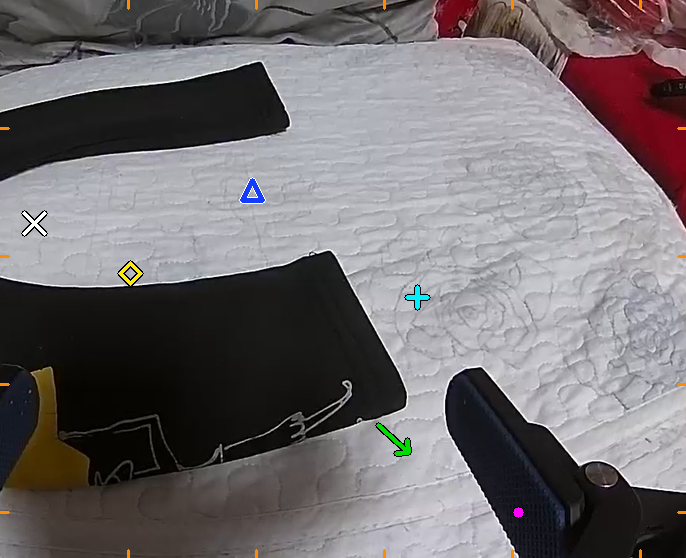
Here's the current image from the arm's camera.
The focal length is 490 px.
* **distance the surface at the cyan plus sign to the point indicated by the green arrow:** 3.4 inches
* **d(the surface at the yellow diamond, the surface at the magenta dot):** 9.0 inches
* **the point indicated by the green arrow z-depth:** 8.3 inches
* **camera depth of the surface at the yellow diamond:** 9.8 inches
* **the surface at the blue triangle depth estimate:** 11.9 inches
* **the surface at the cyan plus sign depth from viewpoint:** 10.5 inches
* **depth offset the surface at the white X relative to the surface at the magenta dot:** 6.9 inches
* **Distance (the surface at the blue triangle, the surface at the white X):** 5.5 inches
